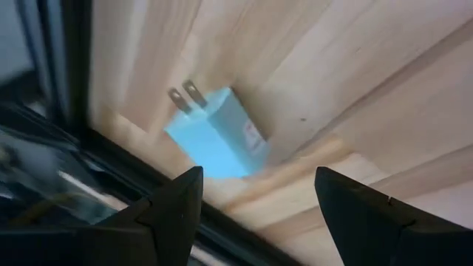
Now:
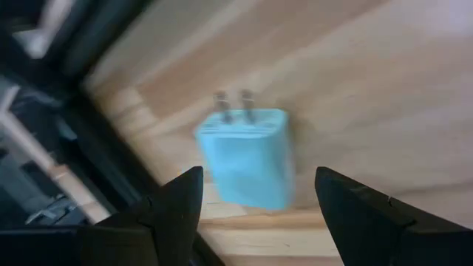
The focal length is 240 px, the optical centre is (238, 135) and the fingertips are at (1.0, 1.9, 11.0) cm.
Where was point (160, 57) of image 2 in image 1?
[119, 79]
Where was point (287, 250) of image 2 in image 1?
[297, 206]
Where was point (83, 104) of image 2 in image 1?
[96, 141]
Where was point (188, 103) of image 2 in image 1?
[155, 108]
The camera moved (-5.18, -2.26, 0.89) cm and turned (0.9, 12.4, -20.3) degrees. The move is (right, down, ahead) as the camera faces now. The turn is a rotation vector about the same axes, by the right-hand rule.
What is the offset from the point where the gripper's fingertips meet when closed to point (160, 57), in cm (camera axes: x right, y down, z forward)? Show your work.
Match in image 1: (119, 79)
Lens distortion: small
Corrected for the turn = (119, 79) rotated by (-0.9, -12.4, 20.3) degrees = (79, 23)
Disparity in x = 79 - 160 = -81 px
Pixels from centre = 79 - 238 = -159 px
Depth = (focal length * move right - pixels from centre * move ahead) / disparity = (240 * (-5.18) - (-159) * 0.89) / (-81) = (-1243.2 - (-141.51)) / (-81) = -1101.69 / (-81) = 13.6 cm
Right of the camera = (x - centre x) * depth / focal length = (160 - 238) * 13.6 / 240 = -4.4 cm
Down from the camera = (y - centre y) * depth / focal length = (57 - 135) * 13.6 / 240 = -4.4 cm
Offset = (right, down, depth) - fingertips = (-4.4, -4.4, 13.6) - (1.0, 1.9, 11.0) = (-5.4, -6.3, 2.6) cm
Between the fingers? no
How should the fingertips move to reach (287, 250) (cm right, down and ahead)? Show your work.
Match in image 1: (297, 206)
Lens distortion: small
Corrected for the turn = (297, 206) rotated by (-0.9, -12.4, 20.3) degrees = (217, 216)
Disparity in x = 217 - 287 = -70 px
Pixels from centre = 217 - 238 = -21 px
Depth = (focal length * move right - pixels from centre * move ahead) / disparity = (240 * (-5.18) - (-21) * 0.89) / (-70) = (-1243.2 - (-18.69)) / (-70) = -1224.51 / (-70) = 17.5 cm
Right of the camera = (x - centre x) * depth / focal length = (287 - 238) * 17.5 / 240 = 3.6 cm
Down from the camera = (y - centre y) * depth / focal length = (250 - 135) * 17.5 / 240 = 8.4 cm
Offset = (right, down, depth) - fingertips = (3.6, 8.4, 17.5) - (1.0, 1.9, 11.0) = (2.6, 6.5, 6.5) cm
Between the fingers? no
